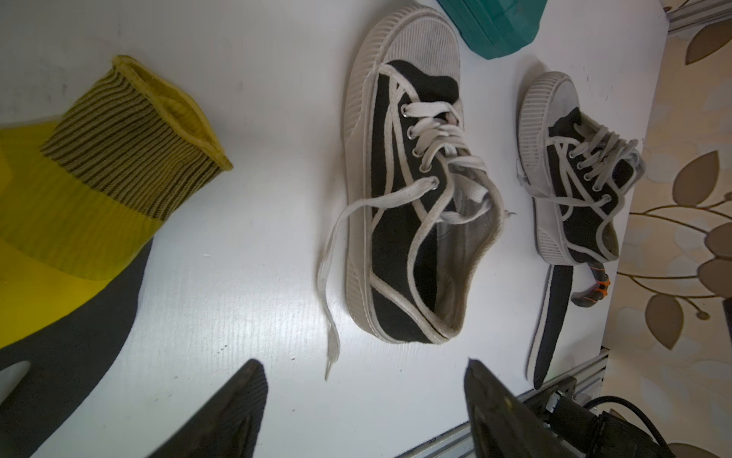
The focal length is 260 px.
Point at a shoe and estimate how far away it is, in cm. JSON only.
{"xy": [423, 210], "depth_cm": 15.8}
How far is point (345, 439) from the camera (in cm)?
24.9
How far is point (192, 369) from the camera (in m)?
0.171
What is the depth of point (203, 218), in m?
0.162
